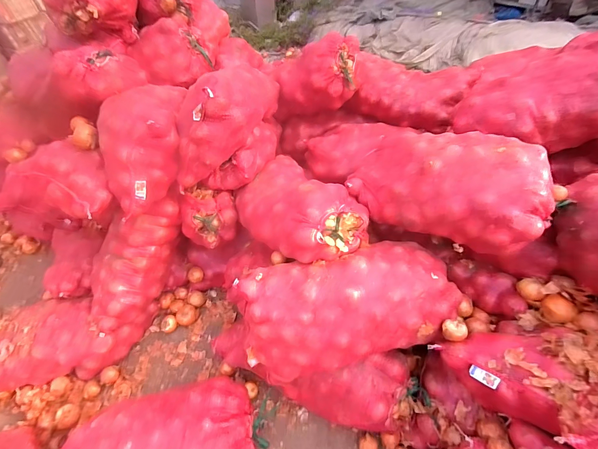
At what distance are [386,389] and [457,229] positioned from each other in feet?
2.090

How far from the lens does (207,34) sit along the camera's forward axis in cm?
184.8

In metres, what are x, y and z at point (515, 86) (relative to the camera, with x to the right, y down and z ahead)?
(0.857, -0.548, 1.176)

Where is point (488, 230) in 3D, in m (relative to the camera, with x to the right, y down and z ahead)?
(0.600, 0.020, 0.942)

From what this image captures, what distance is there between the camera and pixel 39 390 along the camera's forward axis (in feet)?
4.333

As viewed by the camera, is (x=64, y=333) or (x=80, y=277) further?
(x=80, y=277)

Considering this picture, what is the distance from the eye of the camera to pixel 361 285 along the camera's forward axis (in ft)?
3.273

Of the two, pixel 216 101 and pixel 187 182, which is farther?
pixel 187 182

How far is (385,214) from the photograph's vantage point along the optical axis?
1.164m

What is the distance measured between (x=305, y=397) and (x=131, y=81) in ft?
5.263

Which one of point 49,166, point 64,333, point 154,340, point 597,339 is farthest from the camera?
point 154,340

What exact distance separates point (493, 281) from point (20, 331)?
202.3 centimetres

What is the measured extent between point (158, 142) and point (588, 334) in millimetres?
1580

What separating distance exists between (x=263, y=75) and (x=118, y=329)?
142.2 centimetres

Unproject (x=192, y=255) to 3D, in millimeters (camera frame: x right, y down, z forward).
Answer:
(-582, 167, 1617)

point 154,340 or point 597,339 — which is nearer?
point 597,339

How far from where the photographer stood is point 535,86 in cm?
112.5

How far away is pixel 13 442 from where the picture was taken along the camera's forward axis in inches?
39.58

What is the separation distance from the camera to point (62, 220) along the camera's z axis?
1632mm

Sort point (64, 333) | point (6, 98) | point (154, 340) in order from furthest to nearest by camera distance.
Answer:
point (6, 98)
point (154, 340)
point (64, 333)

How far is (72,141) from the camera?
1.209m

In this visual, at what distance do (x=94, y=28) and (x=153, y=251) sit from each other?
3.754ft

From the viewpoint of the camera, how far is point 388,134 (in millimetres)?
1380
